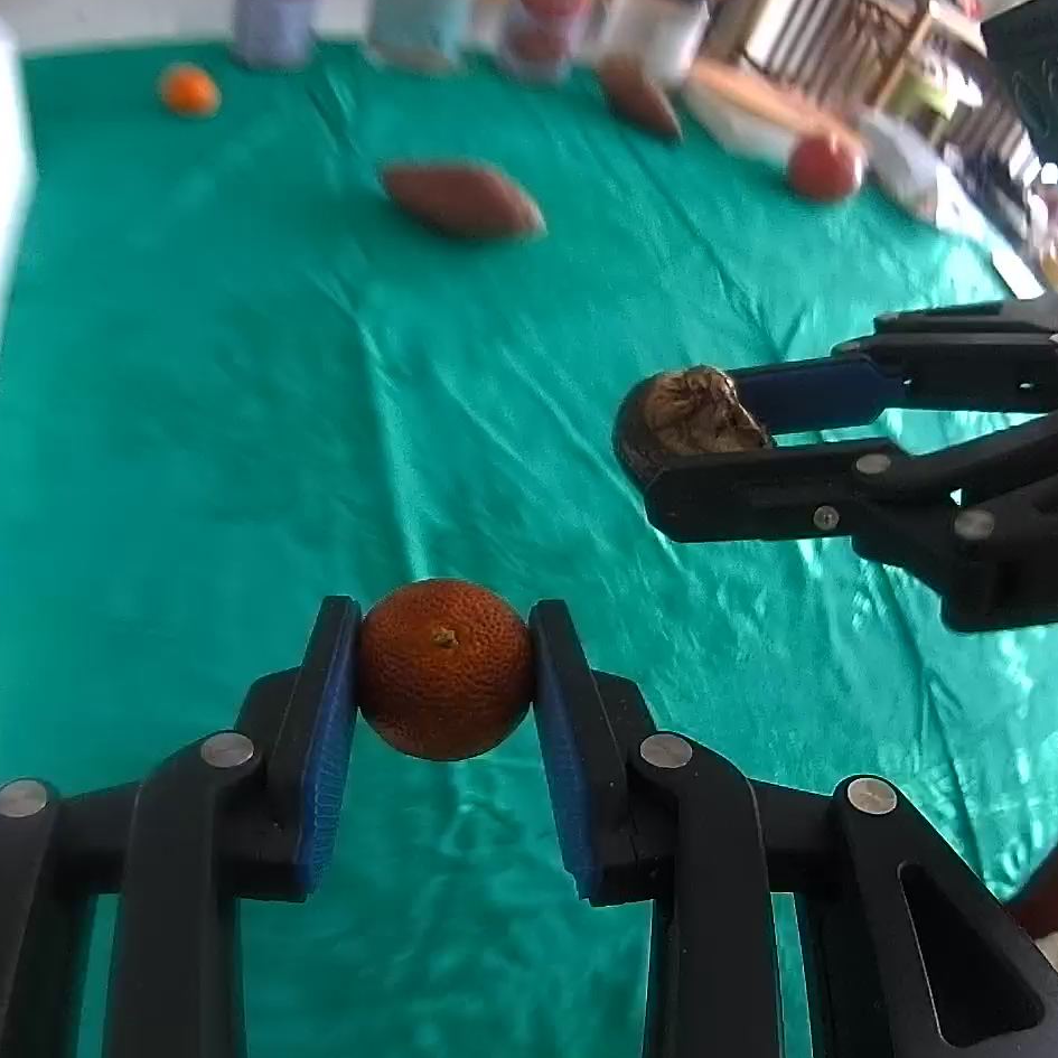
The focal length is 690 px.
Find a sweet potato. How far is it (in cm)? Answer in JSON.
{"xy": [460, 202], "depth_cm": 33.1}
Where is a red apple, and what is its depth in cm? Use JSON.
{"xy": [826, 166], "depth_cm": 46.4}
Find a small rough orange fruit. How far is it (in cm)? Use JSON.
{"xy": [446, 670], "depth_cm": 10.5}
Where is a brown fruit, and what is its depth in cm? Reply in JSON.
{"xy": [701, 414], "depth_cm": 16.2}
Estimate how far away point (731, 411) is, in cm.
16.2
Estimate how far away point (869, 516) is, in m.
0.116
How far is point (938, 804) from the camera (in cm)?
21.3
